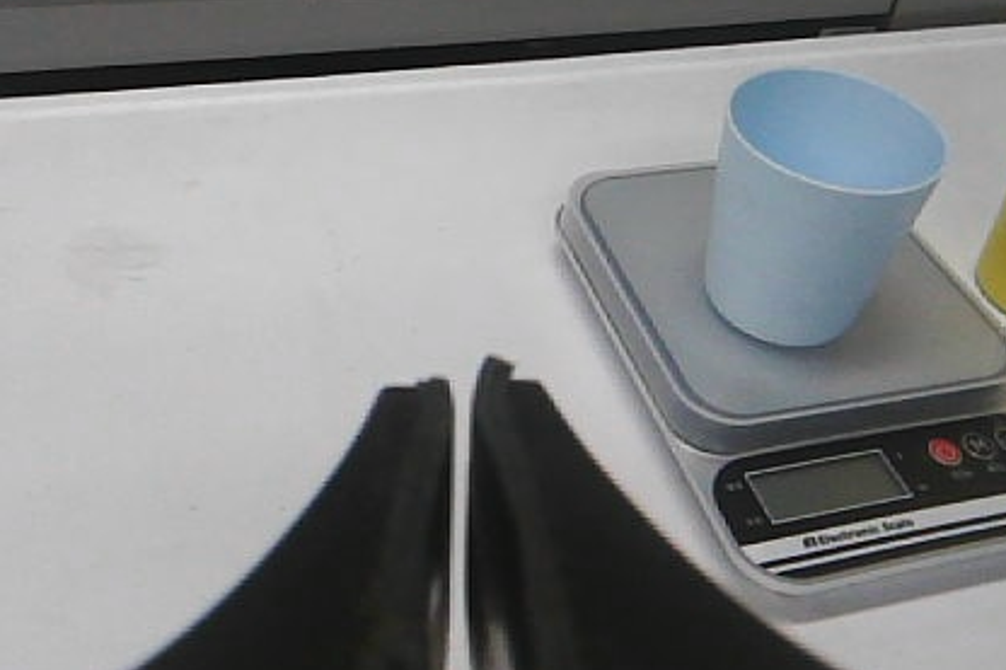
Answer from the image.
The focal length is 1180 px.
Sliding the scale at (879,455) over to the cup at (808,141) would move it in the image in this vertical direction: up.
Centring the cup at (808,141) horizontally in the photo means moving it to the left.
